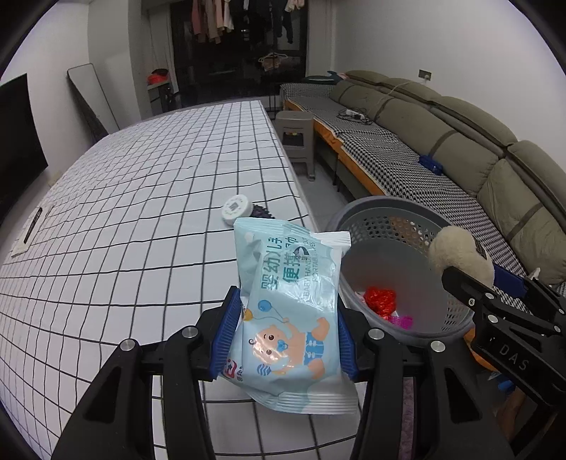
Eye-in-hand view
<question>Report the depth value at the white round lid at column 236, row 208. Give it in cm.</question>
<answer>25.3</answer>
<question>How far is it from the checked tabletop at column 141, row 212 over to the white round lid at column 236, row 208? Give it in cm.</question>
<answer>16.7</answer>
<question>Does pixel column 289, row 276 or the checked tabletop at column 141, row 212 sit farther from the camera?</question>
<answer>checked tabletop at column 141, row 212</answer>
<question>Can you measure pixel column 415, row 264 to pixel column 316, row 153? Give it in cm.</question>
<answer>162.6</answer>
